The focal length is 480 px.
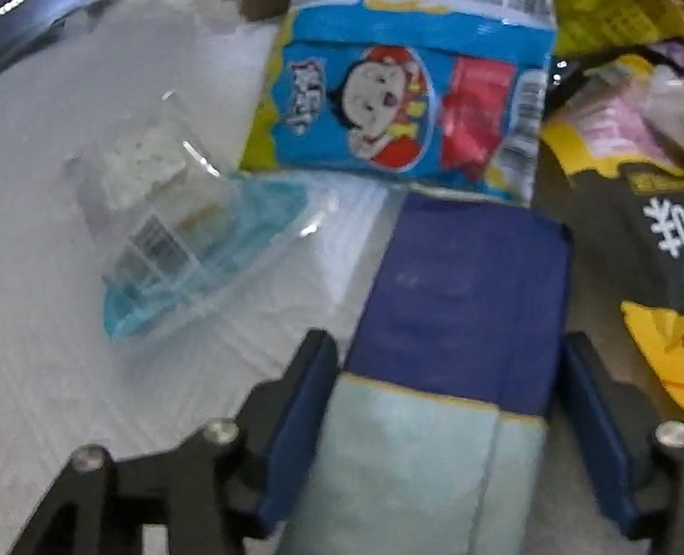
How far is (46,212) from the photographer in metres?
0.18

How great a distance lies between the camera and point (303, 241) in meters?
0.15

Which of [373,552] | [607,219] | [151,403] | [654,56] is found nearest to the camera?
[373,552]

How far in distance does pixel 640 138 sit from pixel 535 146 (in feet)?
0.12

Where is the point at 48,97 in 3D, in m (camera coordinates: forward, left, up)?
(0.238, 0.188, 0.101)

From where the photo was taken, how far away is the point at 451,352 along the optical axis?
0.10 meters

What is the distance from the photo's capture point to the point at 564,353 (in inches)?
4.04

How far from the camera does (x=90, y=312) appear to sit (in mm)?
147

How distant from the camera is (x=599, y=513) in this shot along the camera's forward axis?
0.09 metres

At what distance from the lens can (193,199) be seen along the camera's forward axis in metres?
0.14

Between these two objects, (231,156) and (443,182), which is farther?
(231,156)

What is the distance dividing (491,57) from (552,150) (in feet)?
0.11

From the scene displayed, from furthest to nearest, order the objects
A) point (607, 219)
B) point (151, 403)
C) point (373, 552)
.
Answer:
1. point (151, 403)
2. point (607, 219)
3. point (373, 552)

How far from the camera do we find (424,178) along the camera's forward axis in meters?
0.14

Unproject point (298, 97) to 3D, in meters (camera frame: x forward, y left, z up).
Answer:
(0.147, 0.016, 0.058)

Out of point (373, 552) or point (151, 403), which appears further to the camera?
point (151, 403)

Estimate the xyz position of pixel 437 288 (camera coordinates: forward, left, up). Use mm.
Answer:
(115, -23, -3)

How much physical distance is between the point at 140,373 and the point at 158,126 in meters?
0.08

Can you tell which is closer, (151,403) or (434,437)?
(434,437)

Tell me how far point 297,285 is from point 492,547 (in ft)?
0.29

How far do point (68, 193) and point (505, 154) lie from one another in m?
0.18

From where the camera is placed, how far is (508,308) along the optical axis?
0.357 ft

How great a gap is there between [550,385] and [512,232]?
0.145ft
